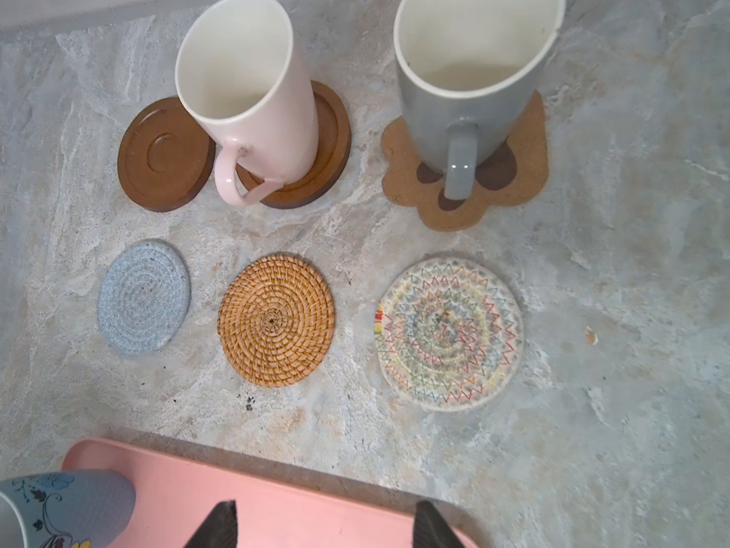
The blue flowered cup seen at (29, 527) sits 0.240m from the gripper's fingertips.
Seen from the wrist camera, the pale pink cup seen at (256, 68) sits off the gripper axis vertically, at 0.126m up.
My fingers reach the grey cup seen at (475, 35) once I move 0.096m right, 0.135m up and 0.190m forward.
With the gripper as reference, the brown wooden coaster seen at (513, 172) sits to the right.
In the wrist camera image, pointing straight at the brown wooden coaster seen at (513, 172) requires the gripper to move up.
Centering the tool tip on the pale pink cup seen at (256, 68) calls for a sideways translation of 0.039m left.
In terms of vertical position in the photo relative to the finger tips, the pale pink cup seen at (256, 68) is further up.
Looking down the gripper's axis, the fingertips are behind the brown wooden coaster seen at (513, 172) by 0.219m.
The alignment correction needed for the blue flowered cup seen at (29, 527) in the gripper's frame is 0.184m left and 0.126m down.
